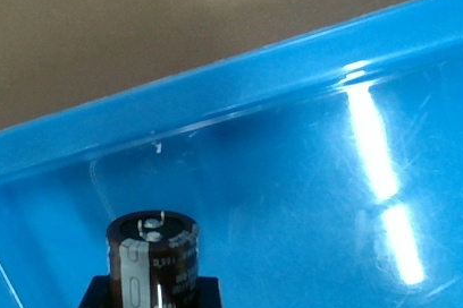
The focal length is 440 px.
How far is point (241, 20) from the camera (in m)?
0.15
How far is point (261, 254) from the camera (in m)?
0.18
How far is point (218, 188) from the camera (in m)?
0.17
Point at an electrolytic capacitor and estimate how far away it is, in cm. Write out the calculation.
Location: (152, 290)
Edge pixels: (111, 292), (195, 292)
Apparent span = 195 - 111 = 84 px
Real span: about 2.6 cm
Depth = focal length * real span / apparent span = 440 * 2.6 / 84 = 13.6 cm
